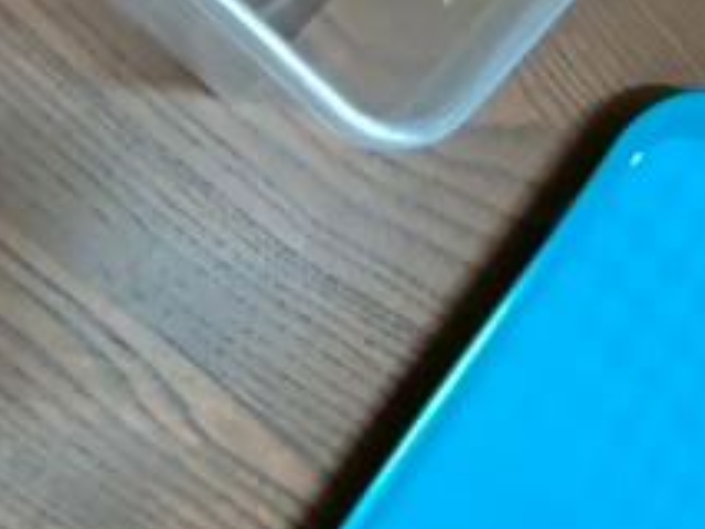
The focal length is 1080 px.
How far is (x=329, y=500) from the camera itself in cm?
30.9

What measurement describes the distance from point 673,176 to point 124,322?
0.18 meters

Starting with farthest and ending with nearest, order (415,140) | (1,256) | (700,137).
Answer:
(700,137) → (1,256) → (415,140)

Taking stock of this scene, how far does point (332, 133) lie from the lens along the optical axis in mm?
297

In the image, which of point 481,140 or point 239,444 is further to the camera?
point 481,140

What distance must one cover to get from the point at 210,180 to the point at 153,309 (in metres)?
0.04

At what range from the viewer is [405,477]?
0.31m

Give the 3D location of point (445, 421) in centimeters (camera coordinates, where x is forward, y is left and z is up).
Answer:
(31.7, -2.7, -4.5)

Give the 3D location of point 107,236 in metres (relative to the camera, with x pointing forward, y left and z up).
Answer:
(0.275, 0.062, 0.008)

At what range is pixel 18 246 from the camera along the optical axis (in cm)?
26.6

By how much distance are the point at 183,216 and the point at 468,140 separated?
0.09 m

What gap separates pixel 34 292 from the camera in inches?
10.58

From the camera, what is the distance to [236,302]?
29.1 cm

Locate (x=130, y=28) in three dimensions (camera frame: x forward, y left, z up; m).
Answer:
(0.271, 0.057, 0.061)

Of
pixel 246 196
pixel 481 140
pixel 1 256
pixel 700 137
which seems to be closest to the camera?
pixel 1 256

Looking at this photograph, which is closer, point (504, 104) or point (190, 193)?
point (190, 193)

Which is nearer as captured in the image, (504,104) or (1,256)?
(1,256)

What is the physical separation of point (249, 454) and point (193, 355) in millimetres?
32

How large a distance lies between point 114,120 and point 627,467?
19.6cm

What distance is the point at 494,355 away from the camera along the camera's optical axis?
12.77 inches

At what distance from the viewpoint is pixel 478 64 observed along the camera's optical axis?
0.20m

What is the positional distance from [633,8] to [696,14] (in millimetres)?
26

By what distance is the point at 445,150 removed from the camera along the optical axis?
1.024 ft
